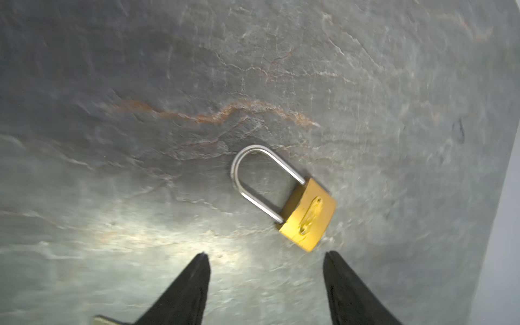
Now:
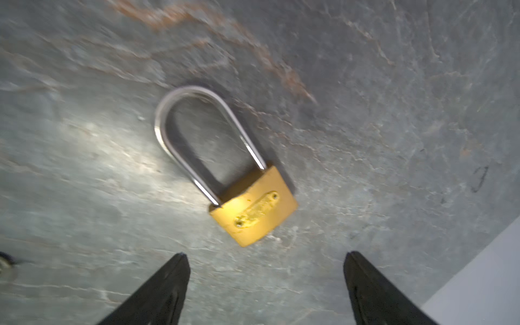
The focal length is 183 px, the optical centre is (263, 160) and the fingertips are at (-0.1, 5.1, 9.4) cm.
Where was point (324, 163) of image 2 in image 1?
[341, 164]
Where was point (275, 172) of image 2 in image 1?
[313, 182]
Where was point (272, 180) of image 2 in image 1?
[313, 188]
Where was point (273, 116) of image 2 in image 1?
[297, 145]
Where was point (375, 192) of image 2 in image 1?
[387, 172]
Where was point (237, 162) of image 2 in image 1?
[283, 186]
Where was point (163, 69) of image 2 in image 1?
[226, 144]
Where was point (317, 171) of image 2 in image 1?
[339, 172]
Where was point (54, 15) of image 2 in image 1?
[167, 138]
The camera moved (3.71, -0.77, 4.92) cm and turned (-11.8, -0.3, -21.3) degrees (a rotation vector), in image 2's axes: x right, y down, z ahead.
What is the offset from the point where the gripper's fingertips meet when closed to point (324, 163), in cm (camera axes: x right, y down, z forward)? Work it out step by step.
Match in image 1: (341, 164)
Lens distortion: small
Corrected for the turn = (341, 164) rotated by (11.8, 0.3, 21.3) degrees = (342, 155)
Parallax in x = 342 - 324 = 18 px
Pixels from centre = 342 - 263 = 79 px
Depth = (focal length * move right - pixels from centre * move ahead) / parallax = (183 * 3.71 - 79 * 4.92) / 18 = (678.93 - 388.68) / 18 = 290.25 / 18 = 16.1 cm
Right of the camera = (x - centre x) * depth / focal length = (324 - 263) * 16.1 / 183 = 5.4 cm
Down from the camera = (y - centre y) * depth / focal length = (163 - 160) * 16.1 / 183 = 0.3 cm
Offset = (right, down, depth) - fingertips = (5.4, 0.3, 16.1) - (-0.1, 5.1, 9.4) = (5.5, -4.8, 6.7) cm
Between the fingers? no
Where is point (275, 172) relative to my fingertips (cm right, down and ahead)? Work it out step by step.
Match in image 1: (313, 182)
Lens distortion: small
Corrected for the turn = (313, 182) rotated by (11.8, 0.3, 21.3) degrees = (309, 162)
Parallax in x = 309 - 275 = 34 px
Pixels from centre = 309 - 263 = 46 px
Depth = (focal length * move right - pixels from centre * move ahead) / parallax = (183 * 3.71 - 46 * 4.92) / 34 = (678.93 - 226.32) / 34 = 452.61 / 34 = 13.3 cm
Right of the camera = (x - centre x) * depth / focal length = (275 - 263) * 13.3 / 183 = 0.9 cm
Down from the camera = (y - centre y) * depth / focal length = (172 - 160) * 13.3 / 183 = 0.9 cm
Offset = (right, down, depth) - fingertips = (0.9, 0.9, 13.3) - (-0.1, 5.1, 9.4) = (1.0, -4.2, 3.9) cm
Between the fingers? no
